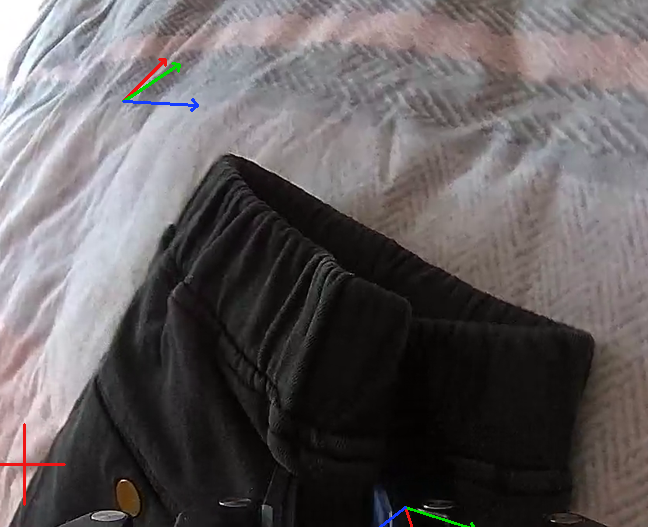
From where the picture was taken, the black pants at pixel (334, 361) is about 142 millimeters away.
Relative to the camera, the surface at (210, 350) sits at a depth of 179 millimeters.
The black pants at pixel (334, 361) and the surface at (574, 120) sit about 143 millimeters from each other.
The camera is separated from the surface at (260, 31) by 377 millimeters.
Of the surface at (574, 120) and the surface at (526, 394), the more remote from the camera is the surface at (574, 120).
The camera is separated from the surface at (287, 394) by 143 millimeters.
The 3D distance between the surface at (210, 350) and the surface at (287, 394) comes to 46 millimeters.
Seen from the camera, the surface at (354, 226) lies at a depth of 239 millimeters.
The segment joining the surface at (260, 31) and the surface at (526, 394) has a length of 317 millimeters.
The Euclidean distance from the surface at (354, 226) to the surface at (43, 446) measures 309 millimeters.
